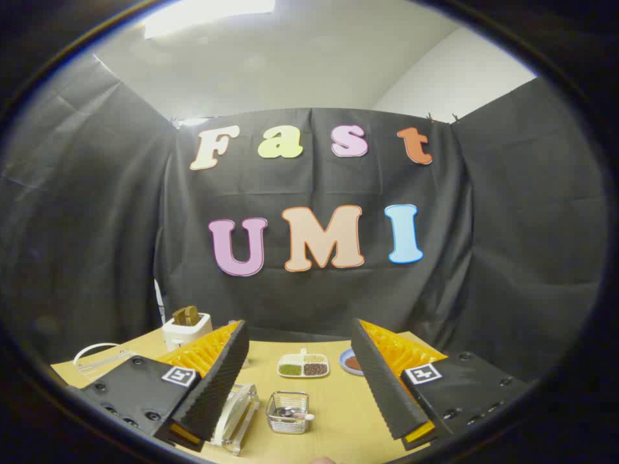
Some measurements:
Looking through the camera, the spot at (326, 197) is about 99 centimetres away.
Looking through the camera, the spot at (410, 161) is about 102 centimetres away.
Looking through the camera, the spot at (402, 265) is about 90 centimetres away.
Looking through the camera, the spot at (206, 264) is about 95 centimetres away.
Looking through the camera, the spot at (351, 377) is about 48 centimetres away.
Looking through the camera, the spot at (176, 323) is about 53 centimetres away.
